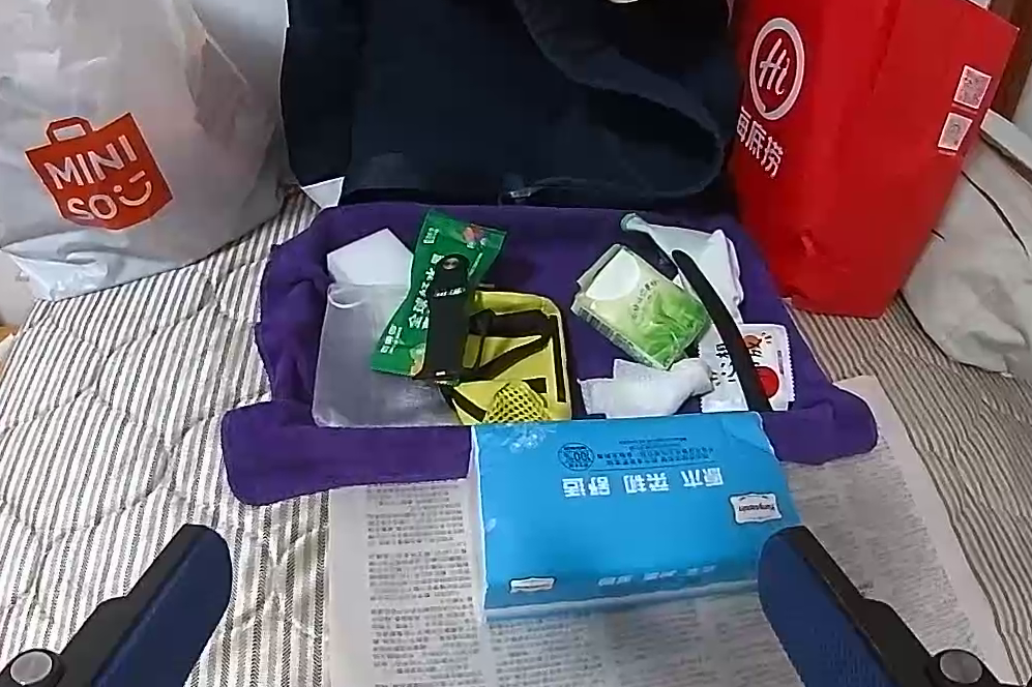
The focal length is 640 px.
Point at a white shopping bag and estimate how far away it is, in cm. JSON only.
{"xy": [117, 137], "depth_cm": 34.1}
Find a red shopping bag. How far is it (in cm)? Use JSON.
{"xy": [870, 86], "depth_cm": 33.5}
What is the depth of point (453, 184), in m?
0.47
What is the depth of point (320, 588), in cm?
30.1
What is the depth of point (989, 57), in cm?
29.9
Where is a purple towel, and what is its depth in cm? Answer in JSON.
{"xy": [277, 454], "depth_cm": 32.3}
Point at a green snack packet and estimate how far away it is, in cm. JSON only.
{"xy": [628, 300], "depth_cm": 39.7}
